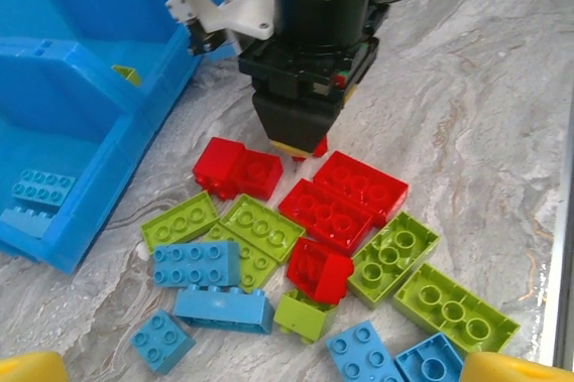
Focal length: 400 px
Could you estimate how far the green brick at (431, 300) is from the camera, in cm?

about 25.0 cm

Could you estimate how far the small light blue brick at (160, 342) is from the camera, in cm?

about 27.6 cm

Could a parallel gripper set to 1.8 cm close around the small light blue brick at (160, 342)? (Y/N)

N

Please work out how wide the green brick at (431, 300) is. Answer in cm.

about 3.0 cm

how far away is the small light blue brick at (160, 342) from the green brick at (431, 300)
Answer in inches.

about 7.2 in

